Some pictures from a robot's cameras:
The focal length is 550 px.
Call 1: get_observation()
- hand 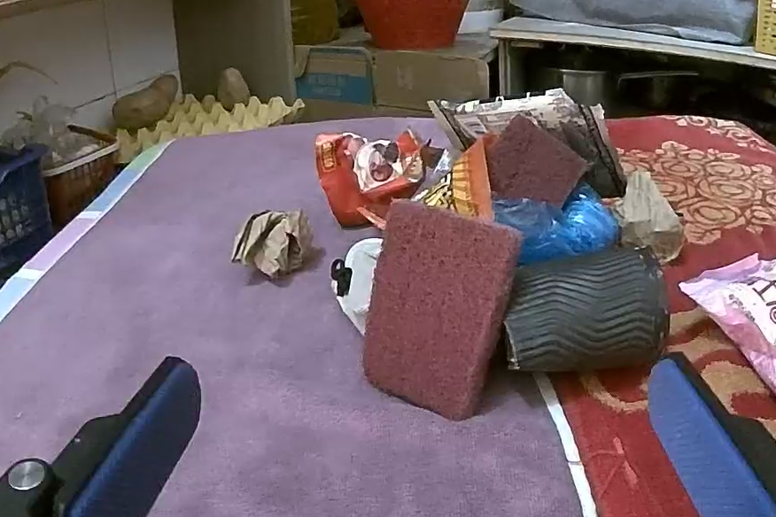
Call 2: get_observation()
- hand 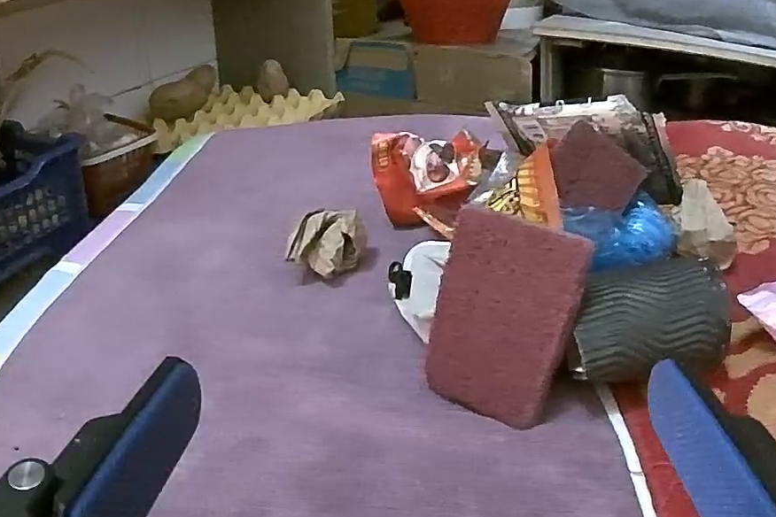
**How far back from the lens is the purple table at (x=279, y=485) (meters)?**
0.19m

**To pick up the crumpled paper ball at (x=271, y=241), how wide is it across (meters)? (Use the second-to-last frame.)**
0.04m

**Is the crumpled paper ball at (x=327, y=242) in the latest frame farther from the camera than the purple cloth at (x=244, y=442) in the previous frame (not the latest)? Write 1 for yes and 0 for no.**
1

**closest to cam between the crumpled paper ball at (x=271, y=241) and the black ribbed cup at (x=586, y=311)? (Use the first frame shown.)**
the black ribbed cup

